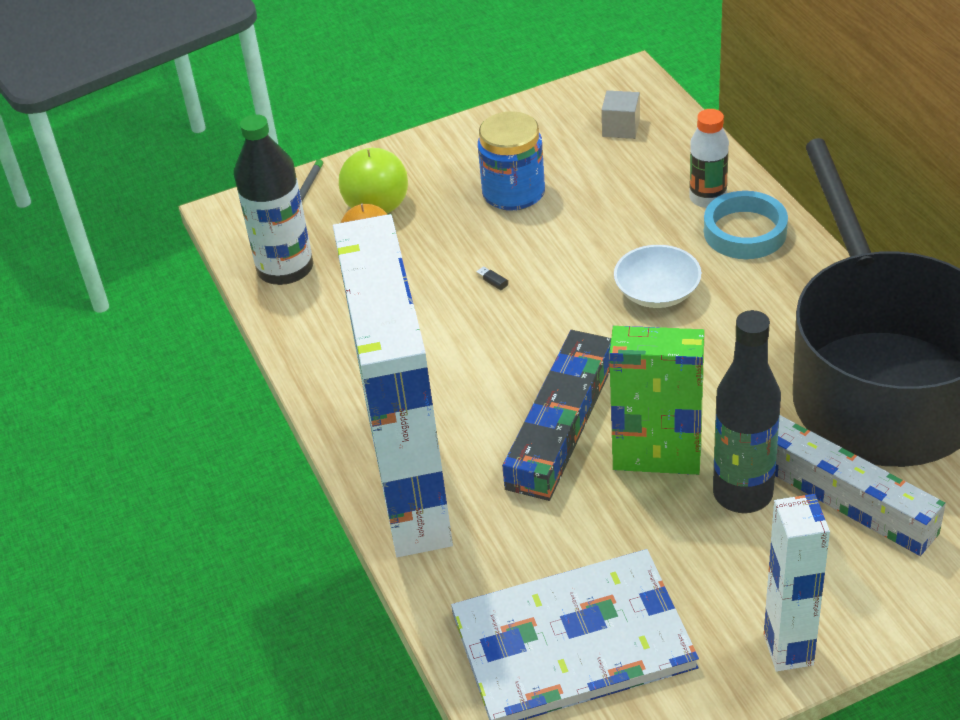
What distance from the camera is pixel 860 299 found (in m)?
1.69

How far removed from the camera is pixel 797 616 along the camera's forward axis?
1.37 metres

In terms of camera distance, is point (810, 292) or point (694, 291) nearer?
point (810, 292)

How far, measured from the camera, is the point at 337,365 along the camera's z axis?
175.4 cm

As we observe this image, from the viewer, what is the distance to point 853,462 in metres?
1.53

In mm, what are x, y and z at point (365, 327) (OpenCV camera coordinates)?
(-101, -29, 1401)

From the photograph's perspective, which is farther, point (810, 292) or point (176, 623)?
point (176, 623)

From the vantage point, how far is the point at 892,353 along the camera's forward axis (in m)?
1.69

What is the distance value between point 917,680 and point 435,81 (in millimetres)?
1651

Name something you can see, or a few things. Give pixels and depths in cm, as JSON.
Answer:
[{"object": "USB stick", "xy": [493, 278], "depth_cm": 182.2}, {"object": "bowl", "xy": [657, 275], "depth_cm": 181.2}]

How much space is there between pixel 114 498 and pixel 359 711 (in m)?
0.59

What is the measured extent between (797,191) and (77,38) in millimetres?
1236

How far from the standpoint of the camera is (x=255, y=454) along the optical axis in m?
2.55

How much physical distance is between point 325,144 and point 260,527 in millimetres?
978

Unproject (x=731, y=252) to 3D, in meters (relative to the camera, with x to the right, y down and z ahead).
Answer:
(0.290, -0.124, 1.825)

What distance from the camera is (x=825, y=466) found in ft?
5.02

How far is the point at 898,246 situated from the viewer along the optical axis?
196.4 cm

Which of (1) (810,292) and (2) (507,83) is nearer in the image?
(1) (810,292)
